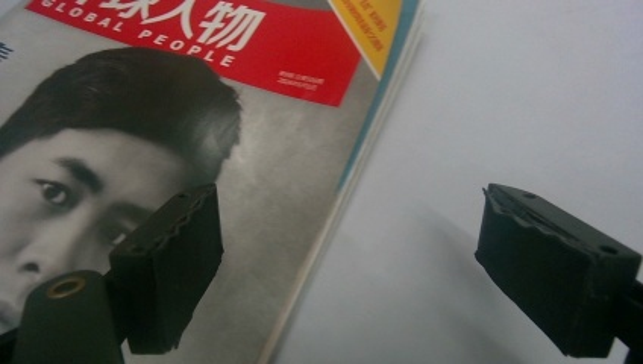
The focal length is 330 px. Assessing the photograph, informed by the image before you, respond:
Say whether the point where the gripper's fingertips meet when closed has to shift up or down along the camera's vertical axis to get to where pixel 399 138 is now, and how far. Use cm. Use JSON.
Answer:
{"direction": "up", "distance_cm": 2.4}

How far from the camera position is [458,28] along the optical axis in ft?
0.522

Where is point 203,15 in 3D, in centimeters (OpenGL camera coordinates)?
(-6.3, 8.9, -17.6)

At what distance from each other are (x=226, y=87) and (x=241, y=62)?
0.016 m

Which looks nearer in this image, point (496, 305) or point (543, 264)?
point (543, 264)

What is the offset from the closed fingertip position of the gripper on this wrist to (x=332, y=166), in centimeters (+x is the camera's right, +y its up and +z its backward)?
(-0.4, 1.3, -2.0)

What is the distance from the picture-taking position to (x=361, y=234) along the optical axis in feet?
0.392

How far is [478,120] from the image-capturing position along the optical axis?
13.6 cm

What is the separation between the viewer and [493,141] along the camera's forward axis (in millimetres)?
131

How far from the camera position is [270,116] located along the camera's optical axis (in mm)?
144

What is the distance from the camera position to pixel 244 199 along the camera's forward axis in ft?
0.422

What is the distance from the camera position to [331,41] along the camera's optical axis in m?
0.161

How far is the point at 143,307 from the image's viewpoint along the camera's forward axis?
63 mm

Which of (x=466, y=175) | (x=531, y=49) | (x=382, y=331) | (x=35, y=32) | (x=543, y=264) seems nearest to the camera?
(x=543, y=264)

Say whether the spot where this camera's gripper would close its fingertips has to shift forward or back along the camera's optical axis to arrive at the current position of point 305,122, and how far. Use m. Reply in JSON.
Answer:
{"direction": "forward", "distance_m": 0.029}

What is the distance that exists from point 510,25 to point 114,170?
0.193 m

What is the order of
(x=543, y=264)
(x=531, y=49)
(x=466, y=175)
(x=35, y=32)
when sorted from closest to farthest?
(x=543, y=264) < (x=466, y=175) < (x=531, y=49) < (x=35, y=32)

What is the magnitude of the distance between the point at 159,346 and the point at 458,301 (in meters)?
0.088

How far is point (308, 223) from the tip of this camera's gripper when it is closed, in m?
0.019

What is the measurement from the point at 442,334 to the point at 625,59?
0.145 m

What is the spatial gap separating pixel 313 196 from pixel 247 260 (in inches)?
1.32

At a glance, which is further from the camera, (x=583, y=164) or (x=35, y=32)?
(x=35, y=32)

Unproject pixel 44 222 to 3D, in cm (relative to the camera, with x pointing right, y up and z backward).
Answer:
(-11.0, -1.6, -13.1)

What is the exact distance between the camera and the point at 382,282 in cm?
11.2

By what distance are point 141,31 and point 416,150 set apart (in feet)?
0.511

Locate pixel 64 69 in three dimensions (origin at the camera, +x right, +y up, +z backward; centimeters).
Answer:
(-13.1, 5.7, -16.7)
